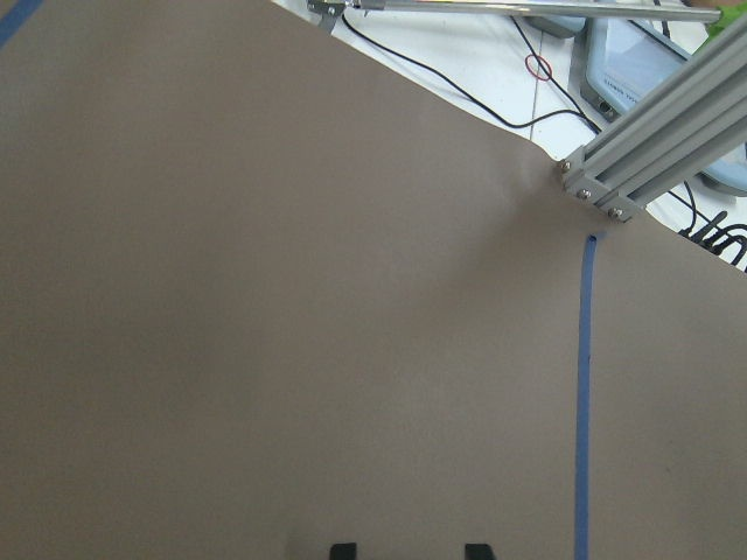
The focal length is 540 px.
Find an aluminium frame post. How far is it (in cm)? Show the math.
Pixel: (654, 153)
Edges: (649, 94), (708, 166)
Size in pixels = √((708 - 649)² + (166 - 94)²) = 93 px
Physical size ≈ 6.7 cm
Depth = focal length · physical size / size in pixels = 540 · 6.7 / 93 = 38.9 cm
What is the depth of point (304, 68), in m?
0.37
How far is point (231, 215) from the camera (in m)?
0.30
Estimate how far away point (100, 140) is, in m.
0.29
